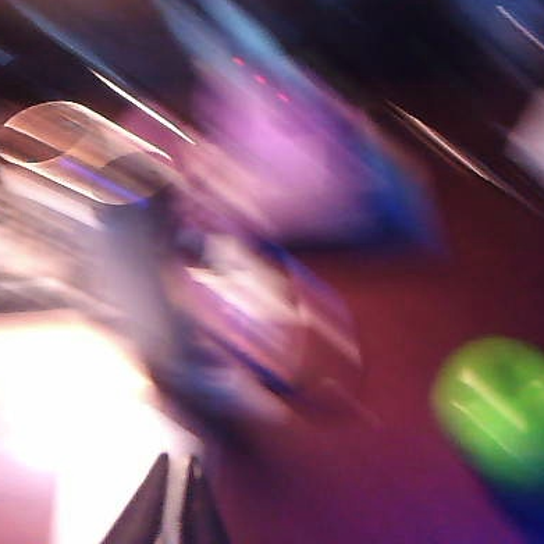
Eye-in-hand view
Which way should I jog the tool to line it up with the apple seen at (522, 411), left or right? Right, judging by the image.
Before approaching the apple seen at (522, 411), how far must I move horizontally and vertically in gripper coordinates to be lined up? It's 16.5 cm right and 18.8 cm down.
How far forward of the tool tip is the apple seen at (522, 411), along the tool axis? 19.2 cm more.
